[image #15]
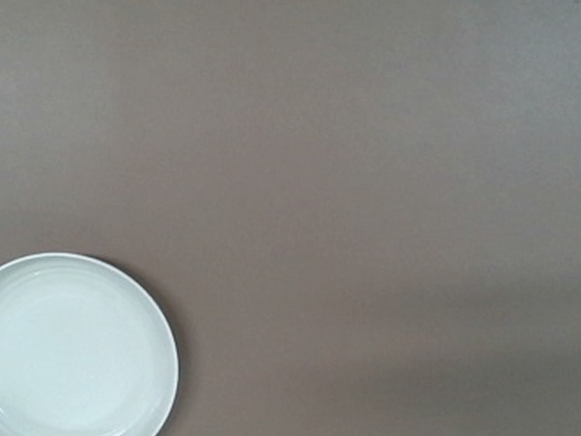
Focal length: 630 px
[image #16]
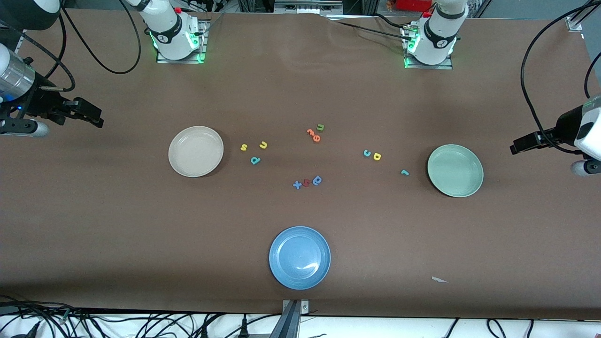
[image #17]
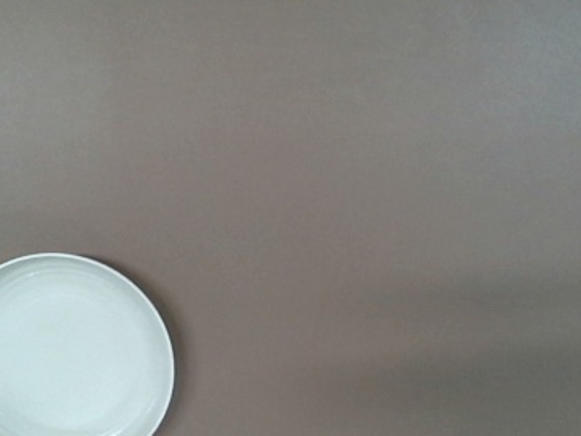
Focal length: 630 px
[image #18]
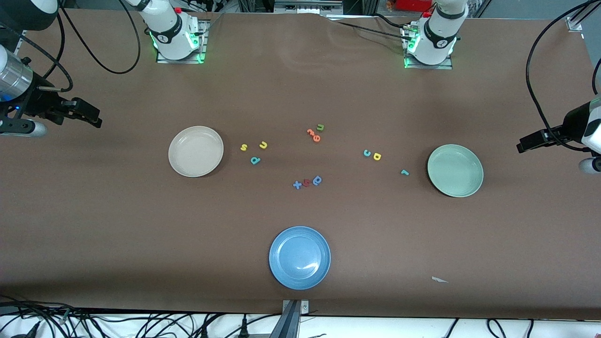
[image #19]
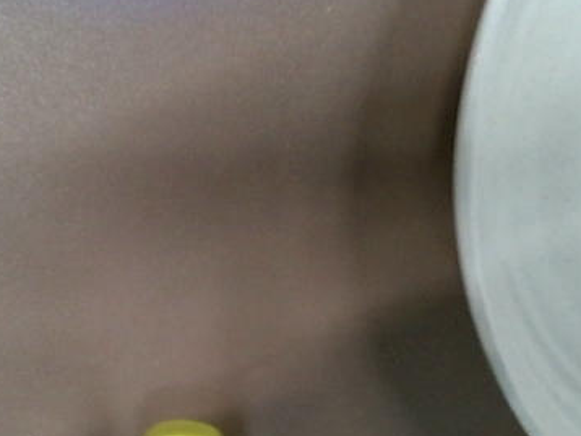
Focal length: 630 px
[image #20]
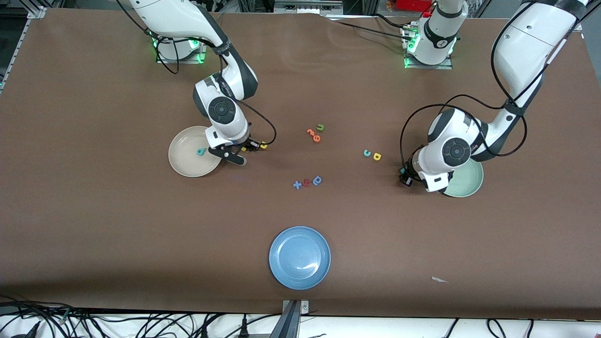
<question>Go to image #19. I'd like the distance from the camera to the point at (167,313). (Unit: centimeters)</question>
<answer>14 centimeters</answer>
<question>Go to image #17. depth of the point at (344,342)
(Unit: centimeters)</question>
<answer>55 centimeters</answer>
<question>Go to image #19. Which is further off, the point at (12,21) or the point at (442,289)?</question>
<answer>the point at (442,289)</answer>
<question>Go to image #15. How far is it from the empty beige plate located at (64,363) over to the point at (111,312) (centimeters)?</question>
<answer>6 centimeters</answer>
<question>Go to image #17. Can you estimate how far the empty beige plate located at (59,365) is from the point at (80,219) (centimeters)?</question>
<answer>13 centimeters</answer>
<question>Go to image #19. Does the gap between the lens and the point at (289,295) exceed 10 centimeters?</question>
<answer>yes</answer>
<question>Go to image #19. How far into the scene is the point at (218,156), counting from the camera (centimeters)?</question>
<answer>14 centimeters</answer>
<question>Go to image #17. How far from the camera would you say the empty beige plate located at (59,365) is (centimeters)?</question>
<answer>52 centimeters</answer>
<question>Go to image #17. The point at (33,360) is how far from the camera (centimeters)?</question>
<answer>52 centimeters</answer>
